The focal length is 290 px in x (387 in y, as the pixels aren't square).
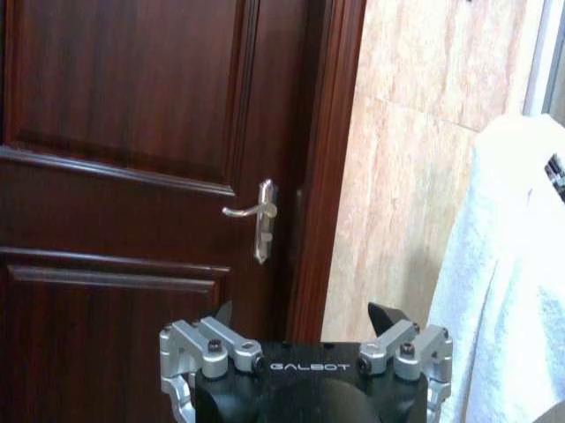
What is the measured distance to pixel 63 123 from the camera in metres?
0.522

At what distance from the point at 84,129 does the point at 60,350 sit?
1.088 feet

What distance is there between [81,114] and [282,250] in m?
0.442

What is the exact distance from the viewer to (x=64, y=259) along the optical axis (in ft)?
1.791

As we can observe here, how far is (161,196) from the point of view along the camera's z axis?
23.01 inches

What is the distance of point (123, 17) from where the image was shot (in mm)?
532

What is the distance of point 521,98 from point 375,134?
0.439 metres

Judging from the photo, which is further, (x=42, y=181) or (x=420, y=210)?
(x=420, y=210)

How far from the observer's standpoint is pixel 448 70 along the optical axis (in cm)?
65.1

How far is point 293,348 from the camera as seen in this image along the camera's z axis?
137 millimetres

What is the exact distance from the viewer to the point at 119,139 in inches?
21.74

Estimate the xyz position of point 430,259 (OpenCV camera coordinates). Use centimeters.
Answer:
(34.6, 8.4, 69.2)

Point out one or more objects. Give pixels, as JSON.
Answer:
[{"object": "towel", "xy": [503, 292]}]

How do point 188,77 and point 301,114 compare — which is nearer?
point 188,77

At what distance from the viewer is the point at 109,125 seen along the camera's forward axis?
0.544m

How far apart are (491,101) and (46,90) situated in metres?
0.956

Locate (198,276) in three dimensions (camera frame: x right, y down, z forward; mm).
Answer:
(-196, 103, 624)
